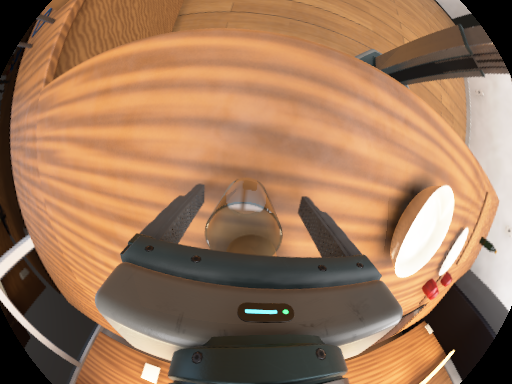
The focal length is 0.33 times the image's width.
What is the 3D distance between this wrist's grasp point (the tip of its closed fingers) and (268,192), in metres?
0.035

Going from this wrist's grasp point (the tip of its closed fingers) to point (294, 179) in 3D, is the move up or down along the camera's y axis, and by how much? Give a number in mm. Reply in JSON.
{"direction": "up", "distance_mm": 26}

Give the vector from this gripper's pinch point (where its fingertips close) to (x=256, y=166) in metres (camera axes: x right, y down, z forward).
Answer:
(0.005, -0.043, 0.015)

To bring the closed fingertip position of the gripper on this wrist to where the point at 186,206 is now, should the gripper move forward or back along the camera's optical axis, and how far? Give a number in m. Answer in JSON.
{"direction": "back", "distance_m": 0.069}

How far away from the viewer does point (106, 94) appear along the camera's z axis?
0.560ft

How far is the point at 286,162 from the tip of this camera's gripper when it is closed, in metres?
0.068

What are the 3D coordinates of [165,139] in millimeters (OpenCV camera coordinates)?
(-127, -74, 205)

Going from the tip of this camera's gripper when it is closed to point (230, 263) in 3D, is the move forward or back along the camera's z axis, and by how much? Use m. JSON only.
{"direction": "back", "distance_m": 0.140}

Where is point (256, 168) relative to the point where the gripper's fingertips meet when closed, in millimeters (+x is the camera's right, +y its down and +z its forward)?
(5, -40, 16)

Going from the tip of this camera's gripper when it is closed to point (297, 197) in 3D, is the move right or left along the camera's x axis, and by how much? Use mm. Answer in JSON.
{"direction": "right", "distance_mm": 64}

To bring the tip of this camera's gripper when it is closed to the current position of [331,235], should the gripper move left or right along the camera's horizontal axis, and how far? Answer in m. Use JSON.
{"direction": "right", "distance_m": 0.064}

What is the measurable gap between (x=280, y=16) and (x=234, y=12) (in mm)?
341

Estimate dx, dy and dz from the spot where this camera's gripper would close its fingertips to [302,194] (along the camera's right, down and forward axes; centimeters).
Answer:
(7.1, -0.5, 2.9)

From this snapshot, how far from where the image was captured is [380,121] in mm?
202

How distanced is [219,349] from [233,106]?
0.738 ft

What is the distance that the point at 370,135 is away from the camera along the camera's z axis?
0.209 meters

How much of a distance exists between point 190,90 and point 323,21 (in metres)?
1.449

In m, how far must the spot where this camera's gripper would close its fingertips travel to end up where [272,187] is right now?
0.039

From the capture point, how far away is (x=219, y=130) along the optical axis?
20.6cm

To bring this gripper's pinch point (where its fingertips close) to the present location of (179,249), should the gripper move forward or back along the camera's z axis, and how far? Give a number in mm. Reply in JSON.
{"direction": "back", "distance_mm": 138}
